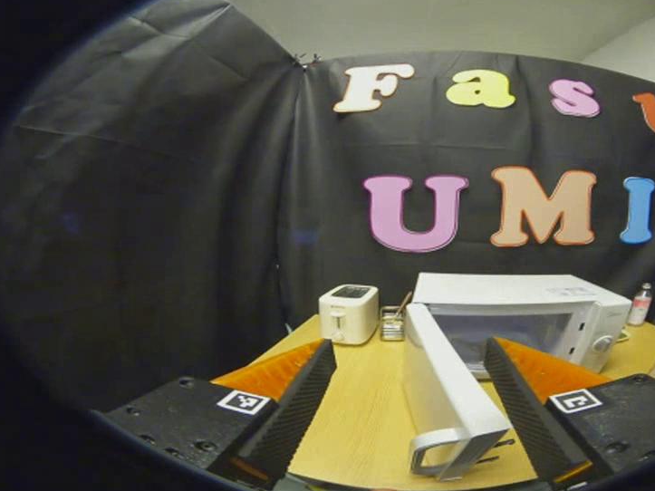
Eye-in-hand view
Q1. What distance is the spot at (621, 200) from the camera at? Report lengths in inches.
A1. It's about 21.5 inches away.

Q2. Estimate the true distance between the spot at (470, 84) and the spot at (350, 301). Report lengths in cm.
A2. Somewhere around 86.9 centimeters.

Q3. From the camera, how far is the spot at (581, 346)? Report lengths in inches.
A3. Around 13.1 inches.

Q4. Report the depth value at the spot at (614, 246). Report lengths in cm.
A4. I'd say 56.6 centimeters.

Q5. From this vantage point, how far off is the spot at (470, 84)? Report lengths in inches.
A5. Approximately 29.0 inches.

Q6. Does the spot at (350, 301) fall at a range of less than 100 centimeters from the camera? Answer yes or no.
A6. Yes.

